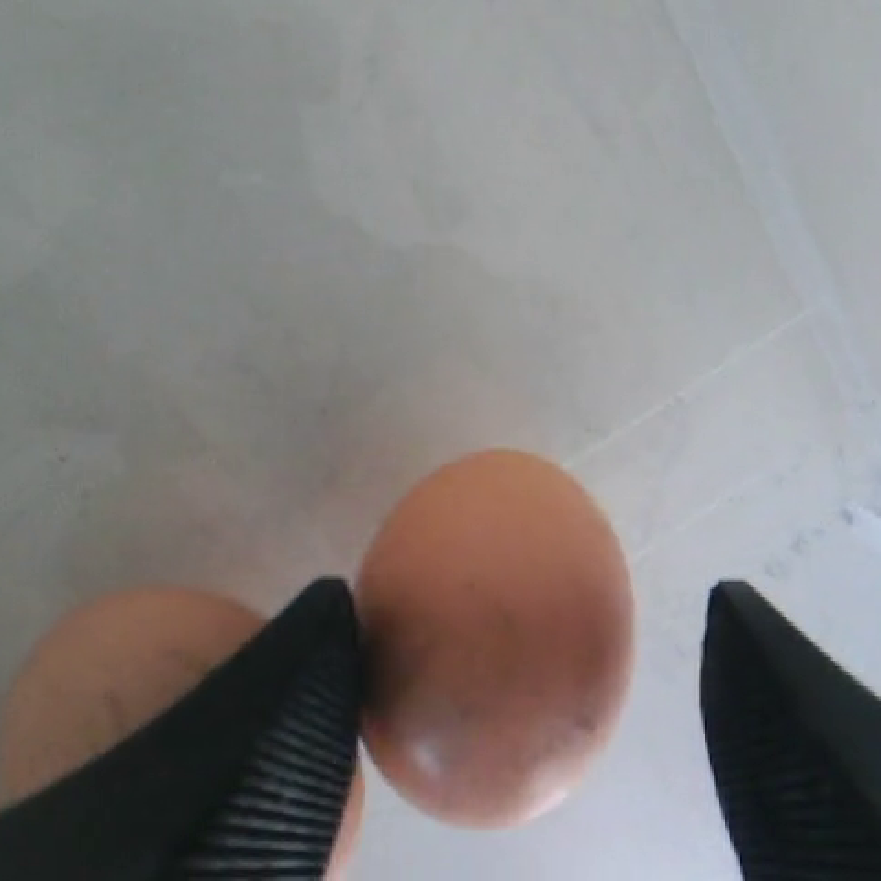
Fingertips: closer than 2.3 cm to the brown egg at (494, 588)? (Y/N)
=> Y.
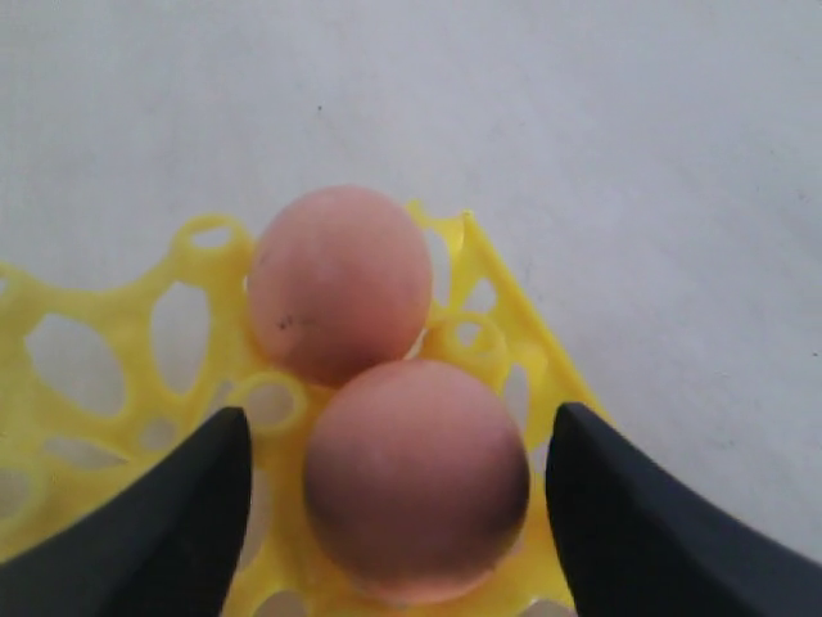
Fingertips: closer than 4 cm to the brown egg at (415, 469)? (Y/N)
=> Y.
